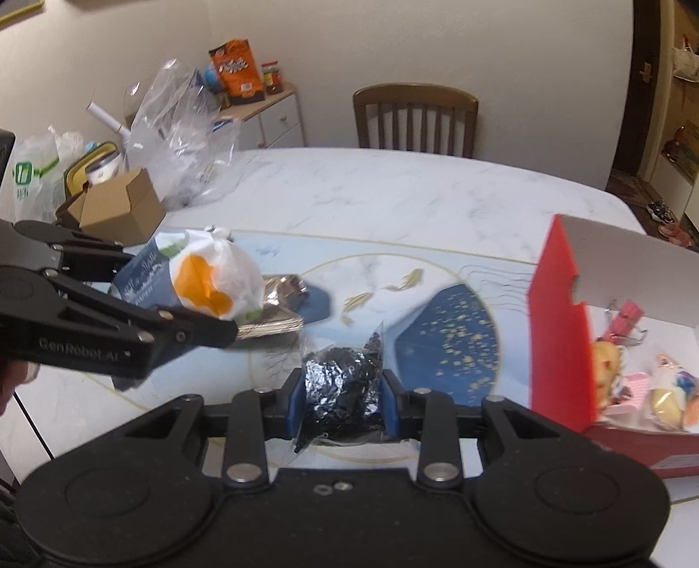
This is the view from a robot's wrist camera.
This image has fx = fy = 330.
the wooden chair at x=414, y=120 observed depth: 113.4cm
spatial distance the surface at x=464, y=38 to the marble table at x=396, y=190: 83.1cm
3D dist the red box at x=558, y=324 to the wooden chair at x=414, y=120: 111.8cm
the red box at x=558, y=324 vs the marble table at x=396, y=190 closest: The red box
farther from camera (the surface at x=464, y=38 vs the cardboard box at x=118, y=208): The surface at x=464, y=38
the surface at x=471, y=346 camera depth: 30.1cm
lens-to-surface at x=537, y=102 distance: 92.6cm
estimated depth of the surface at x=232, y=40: 87.0cm
